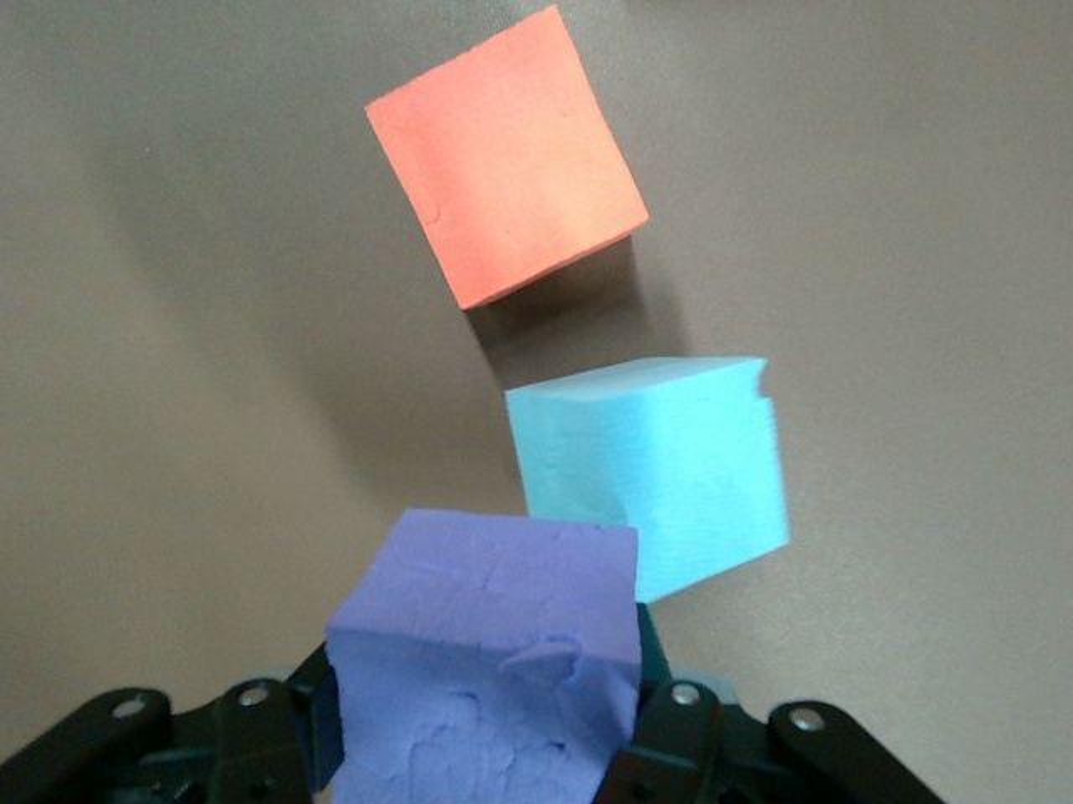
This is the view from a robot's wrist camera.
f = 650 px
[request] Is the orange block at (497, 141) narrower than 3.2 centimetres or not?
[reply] no
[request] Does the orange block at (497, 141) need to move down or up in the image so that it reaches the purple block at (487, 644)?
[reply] down
